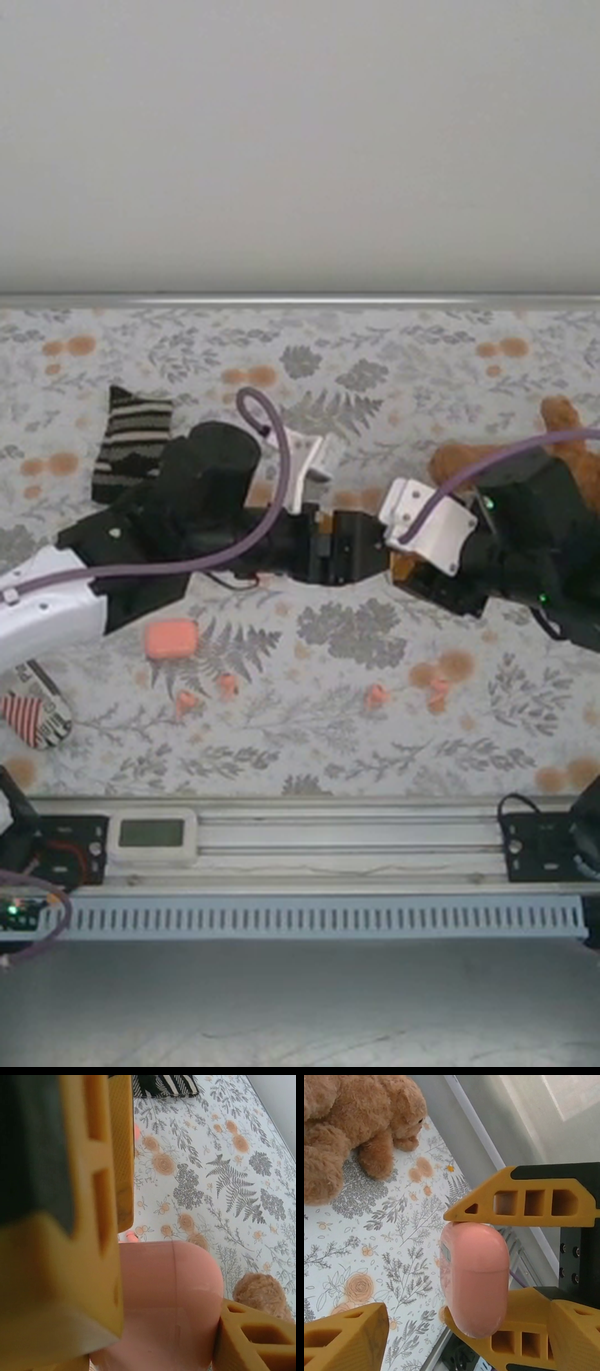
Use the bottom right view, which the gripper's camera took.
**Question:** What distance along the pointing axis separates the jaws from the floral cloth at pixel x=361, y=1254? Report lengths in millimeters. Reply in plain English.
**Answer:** 215 millimeters from the fingertips.

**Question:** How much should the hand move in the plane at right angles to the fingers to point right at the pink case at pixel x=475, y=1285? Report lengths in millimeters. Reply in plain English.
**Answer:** Roughly 2 millimeters to the right and 17 millimeters up.

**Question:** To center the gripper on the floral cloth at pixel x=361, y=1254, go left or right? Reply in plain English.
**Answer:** Confirmed: left.

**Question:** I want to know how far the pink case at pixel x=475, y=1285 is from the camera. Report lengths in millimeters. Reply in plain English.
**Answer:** Roughly 82 millimeters.

